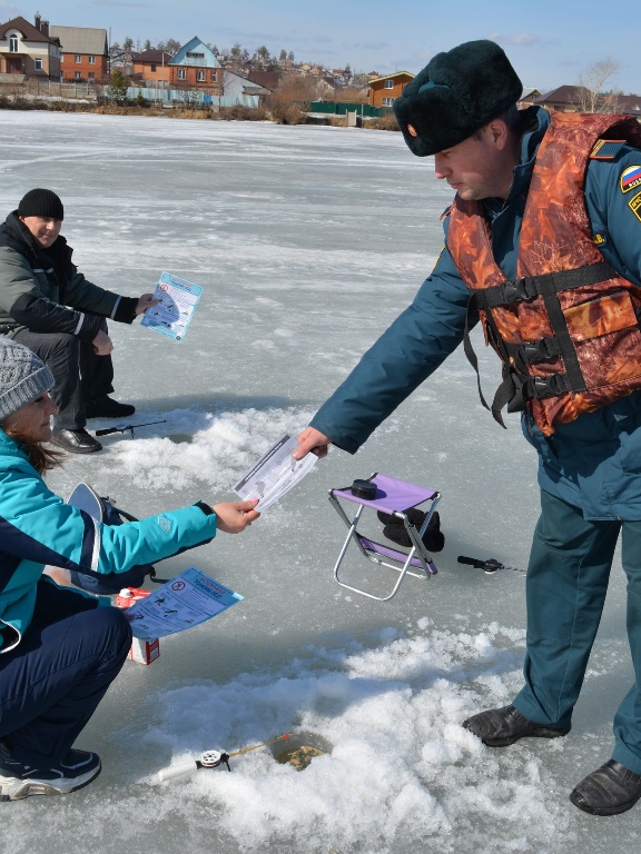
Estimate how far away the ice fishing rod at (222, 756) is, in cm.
249.2
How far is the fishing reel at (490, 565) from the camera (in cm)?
364.5
